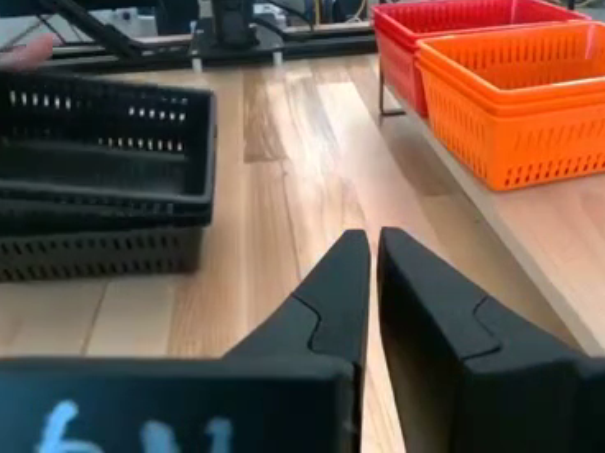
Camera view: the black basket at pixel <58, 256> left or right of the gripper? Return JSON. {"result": "left"}
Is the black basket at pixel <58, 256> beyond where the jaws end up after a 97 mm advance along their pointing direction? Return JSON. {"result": true}
